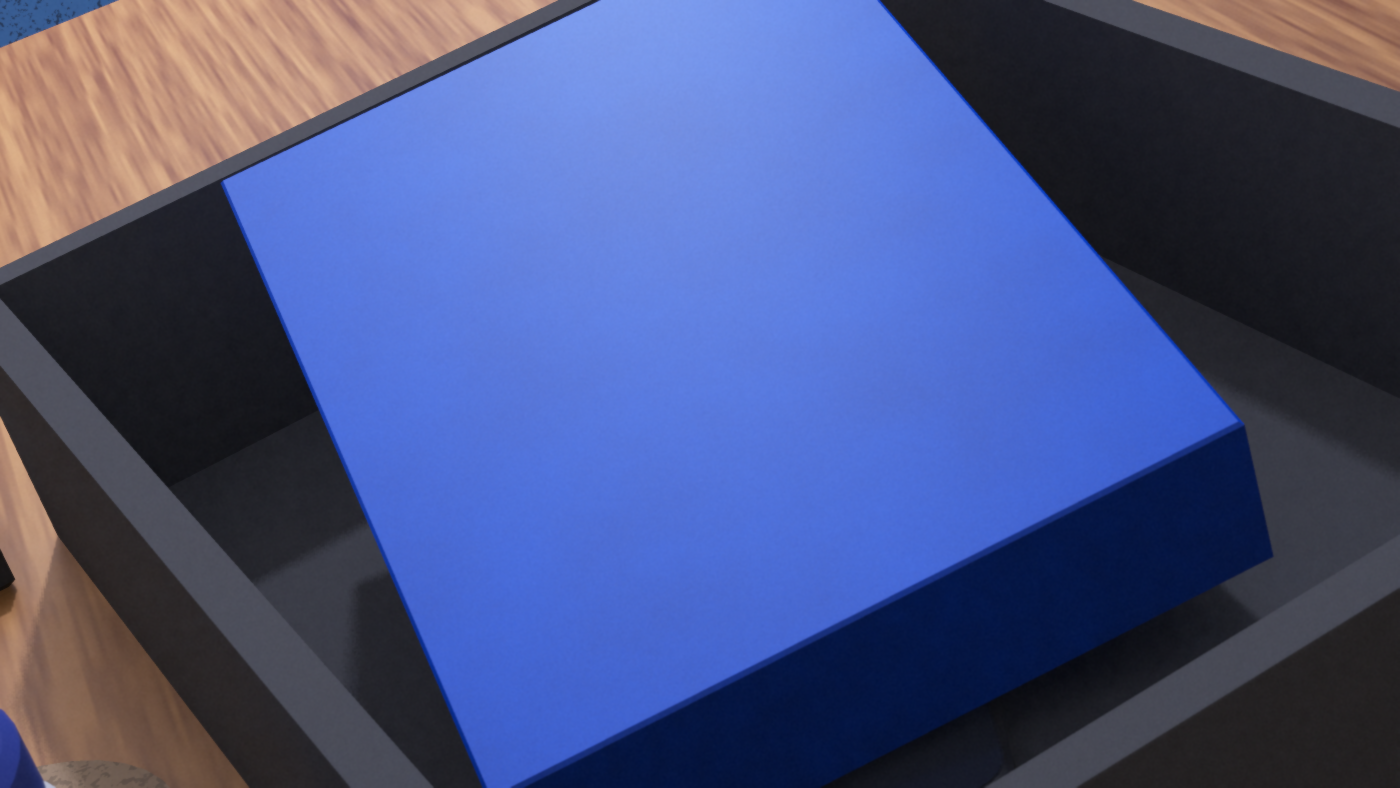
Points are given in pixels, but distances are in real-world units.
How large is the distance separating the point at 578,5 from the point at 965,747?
28.8cm

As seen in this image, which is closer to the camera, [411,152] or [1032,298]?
[1032,298]

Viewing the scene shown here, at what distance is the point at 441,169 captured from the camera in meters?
0.644

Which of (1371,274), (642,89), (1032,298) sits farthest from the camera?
(642,89)

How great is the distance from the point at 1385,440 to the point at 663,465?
0.527 feet

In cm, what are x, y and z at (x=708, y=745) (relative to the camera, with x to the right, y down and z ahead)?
(0.2, 6.5, 51.5)

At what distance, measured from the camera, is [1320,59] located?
767 mm

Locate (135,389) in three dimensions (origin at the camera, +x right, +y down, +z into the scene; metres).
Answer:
(-0.147, -0.001, 0.726)

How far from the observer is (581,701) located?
1.687 feet

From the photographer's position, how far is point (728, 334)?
57.5 centimetres

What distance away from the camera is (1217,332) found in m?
0.655

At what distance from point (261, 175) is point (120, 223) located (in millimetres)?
65

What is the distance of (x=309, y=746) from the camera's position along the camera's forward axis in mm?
491

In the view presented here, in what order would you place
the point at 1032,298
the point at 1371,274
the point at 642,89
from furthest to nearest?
1. the point at 642,89
2. the point at 1371,274
3. the point at 1032,298

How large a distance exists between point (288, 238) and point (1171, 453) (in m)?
0.226

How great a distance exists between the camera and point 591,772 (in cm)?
50.9

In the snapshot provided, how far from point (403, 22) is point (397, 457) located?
44.9 centimetres

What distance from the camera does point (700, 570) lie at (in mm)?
529

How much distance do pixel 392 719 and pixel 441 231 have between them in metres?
0.109

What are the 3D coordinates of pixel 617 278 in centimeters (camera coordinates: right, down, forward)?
(-1.8, -2.5, 59.8)

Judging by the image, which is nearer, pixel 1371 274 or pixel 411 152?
pixel 1371 274

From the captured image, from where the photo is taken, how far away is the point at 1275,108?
599 millimetres

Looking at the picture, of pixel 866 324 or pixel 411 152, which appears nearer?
pixel 866 324
